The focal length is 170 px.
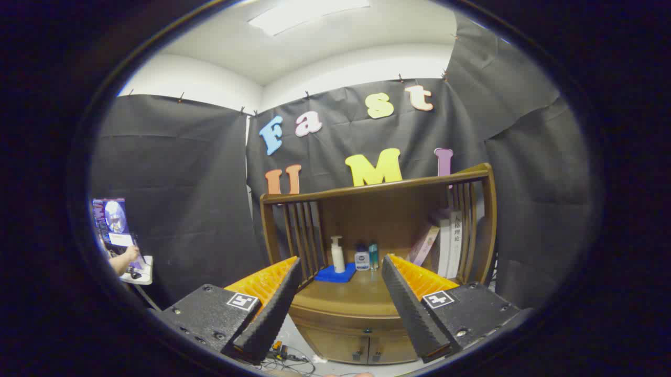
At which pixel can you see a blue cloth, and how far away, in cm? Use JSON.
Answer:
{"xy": [333, 277], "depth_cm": 54.8}

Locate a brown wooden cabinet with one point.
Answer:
(367, 319)

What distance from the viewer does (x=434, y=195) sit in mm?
562

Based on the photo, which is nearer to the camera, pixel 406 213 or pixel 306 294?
pixel 306 294

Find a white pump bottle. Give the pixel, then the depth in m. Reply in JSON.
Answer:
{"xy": [337, 254], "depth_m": 0.608}

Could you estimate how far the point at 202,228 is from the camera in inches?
30.71

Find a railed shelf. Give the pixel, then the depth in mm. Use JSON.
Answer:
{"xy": [377, 189], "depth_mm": 318}

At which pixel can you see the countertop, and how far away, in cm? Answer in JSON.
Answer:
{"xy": [344, 295], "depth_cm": 43.8}

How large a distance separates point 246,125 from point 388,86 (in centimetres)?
132.2

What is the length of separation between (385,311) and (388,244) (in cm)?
33.6

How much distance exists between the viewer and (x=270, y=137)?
4.106ft

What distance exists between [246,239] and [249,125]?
115.8cm

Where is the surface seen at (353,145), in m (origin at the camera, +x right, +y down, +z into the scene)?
(0.081, -0.328, 1.037)

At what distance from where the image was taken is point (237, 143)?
1165 millimetres

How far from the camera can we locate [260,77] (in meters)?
1.724

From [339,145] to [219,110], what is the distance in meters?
1.142

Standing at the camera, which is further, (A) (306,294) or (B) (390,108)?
(B) (390,108)

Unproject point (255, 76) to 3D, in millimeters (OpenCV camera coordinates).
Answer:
(-1269, -1972, 1673)

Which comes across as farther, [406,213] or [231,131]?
[231,131]

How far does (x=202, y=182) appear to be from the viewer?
84.3cm

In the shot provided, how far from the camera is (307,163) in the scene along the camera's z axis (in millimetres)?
1106

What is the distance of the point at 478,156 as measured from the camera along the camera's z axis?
2.510ft
